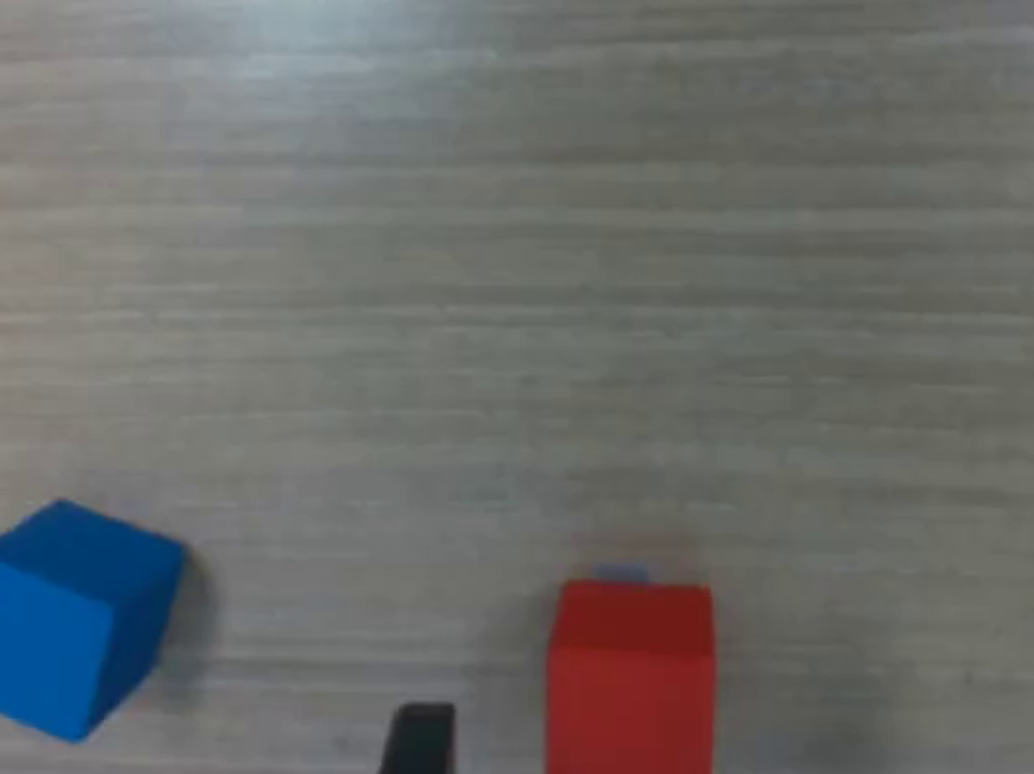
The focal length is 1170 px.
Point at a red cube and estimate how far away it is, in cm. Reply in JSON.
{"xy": [632, 676], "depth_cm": 17.7}
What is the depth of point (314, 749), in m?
0.21
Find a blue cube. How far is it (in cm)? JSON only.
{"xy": [62, 619], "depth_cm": 18.5}
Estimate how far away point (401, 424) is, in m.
0.20
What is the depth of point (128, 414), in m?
0.21
